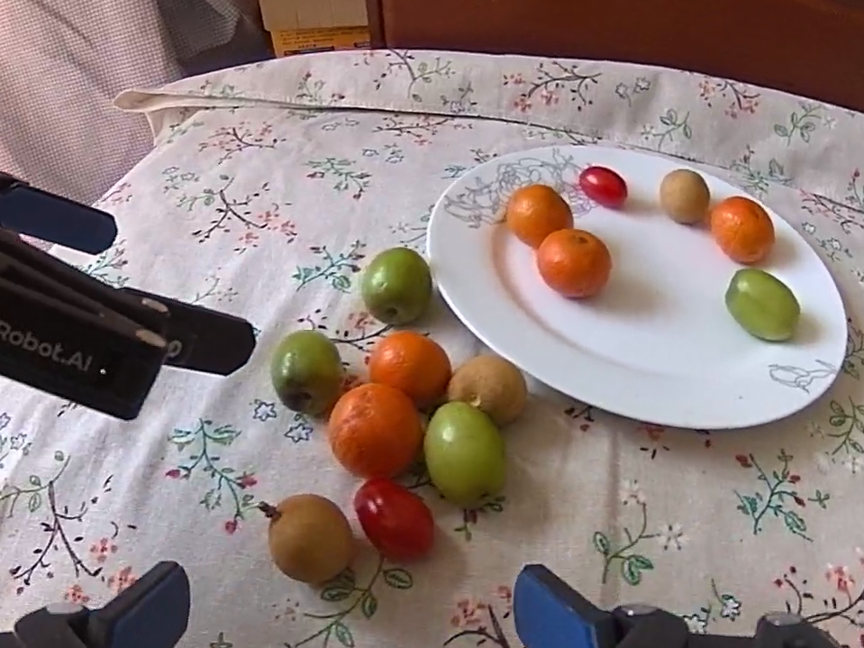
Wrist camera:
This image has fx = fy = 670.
Input: Taking the cherry tomato at (395, 519) as the starting point, is the white plate at (677, 388) up or down in the frame?
Output: up
Input: If the white plate at (677, 388) stays put, which way does the cherry tomato at (395, 519) go to reach it, right or left?
Output: right
Input: To get the white plate at (677, 388) onto the brown longan, is the required image direction down or up?
Output: down
